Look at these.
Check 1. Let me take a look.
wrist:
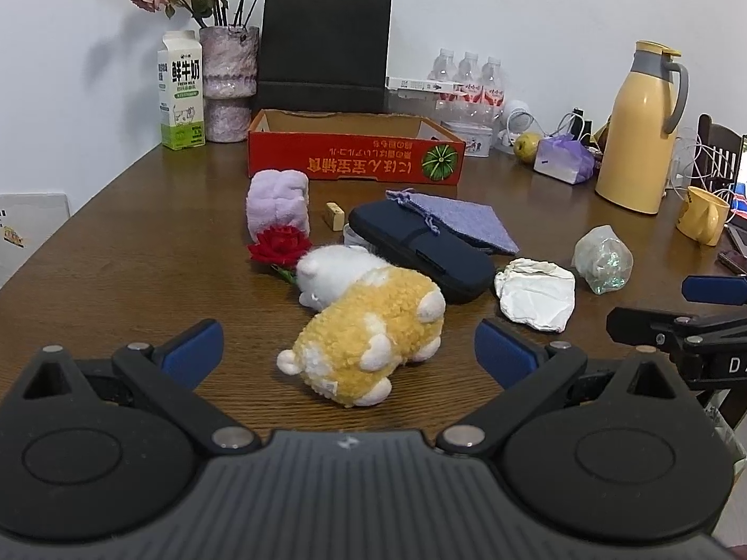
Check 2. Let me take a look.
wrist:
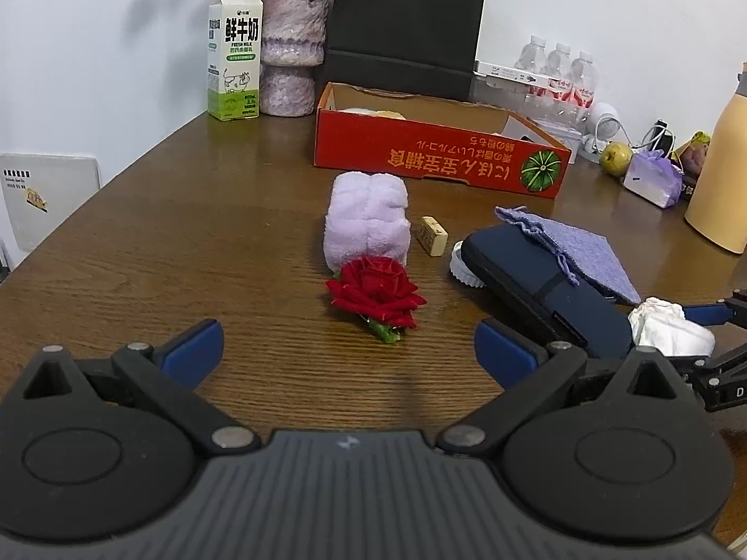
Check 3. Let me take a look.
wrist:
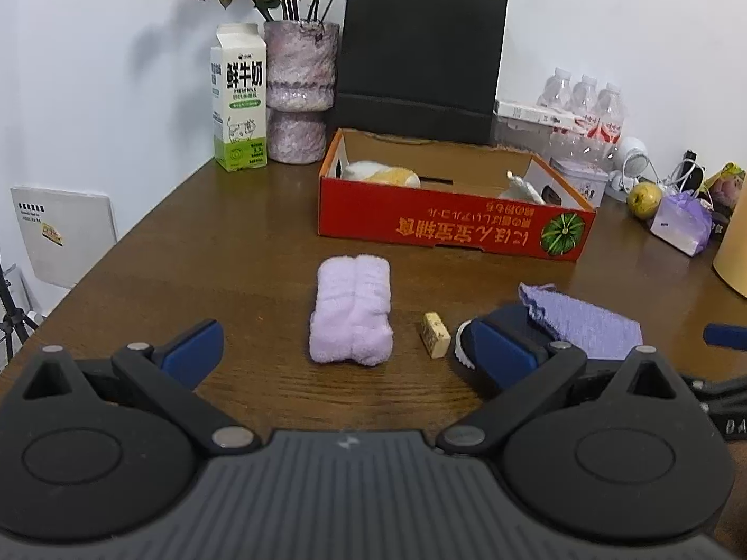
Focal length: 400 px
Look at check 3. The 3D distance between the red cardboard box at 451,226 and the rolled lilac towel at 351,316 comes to 209 millimetres.
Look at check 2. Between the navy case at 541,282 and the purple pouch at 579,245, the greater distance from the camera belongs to the purple pouch.
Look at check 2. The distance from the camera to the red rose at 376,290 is 227 millimetres.
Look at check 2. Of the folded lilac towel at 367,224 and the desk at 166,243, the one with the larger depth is the desk.
